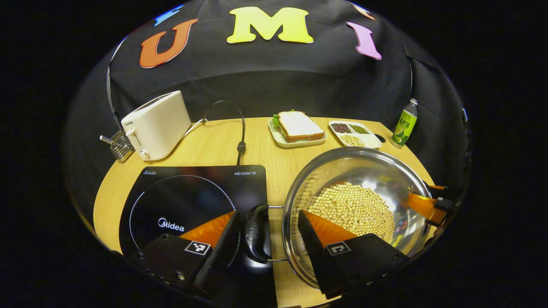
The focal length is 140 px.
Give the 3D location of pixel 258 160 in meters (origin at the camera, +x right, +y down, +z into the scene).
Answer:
(-0.030, 0.010, 0.289)

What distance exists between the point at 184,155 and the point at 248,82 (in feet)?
1.21

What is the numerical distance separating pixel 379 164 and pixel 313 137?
0.588ft

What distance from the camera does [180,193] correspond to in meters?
0.17

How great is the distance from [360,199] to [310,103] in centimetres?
47.1

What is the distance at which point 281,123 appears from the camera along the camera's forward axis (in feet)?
1.20

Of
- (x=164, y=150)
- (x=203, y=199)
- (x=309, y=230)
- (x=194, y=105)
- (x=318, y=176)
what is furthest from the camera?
(x=194, y=105)

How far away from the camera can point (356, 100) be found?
19.61 inches

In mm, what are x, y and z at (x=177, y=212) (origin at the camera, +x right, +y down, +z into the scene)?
(-129, 88, 138)

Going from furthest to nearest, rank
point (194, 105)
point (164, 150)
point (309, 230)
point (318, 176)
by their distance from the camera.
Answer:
point (194, 105)
point (164, 150)
point (318, 176)
point (309, 230)

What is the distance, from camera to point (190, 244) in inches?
2.40

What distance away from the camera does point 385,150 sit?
30.1cm

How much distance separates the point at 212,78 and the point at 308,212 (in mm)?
560

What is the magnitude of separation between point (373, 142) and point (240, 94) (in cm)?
49.7

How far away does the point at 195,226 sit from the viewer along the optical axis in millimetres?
127

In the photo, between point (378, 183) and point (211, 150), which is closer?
point (378, 183)

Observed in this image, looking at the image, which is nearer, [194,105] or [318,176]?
[318,176]

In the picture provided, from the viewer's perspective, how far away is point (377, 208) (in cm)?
16.3

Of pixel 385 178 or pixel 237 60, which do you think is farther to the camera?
pixel 237 60

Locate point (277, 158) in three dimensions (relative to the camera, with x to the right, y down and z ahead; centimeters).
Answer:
(1.1, 0.8, 29.7)

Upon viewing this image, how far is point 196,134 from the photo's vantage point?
1.287ft

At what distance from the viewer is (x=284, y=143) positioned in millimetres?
338

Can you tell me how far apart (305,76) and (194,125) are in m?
0.46
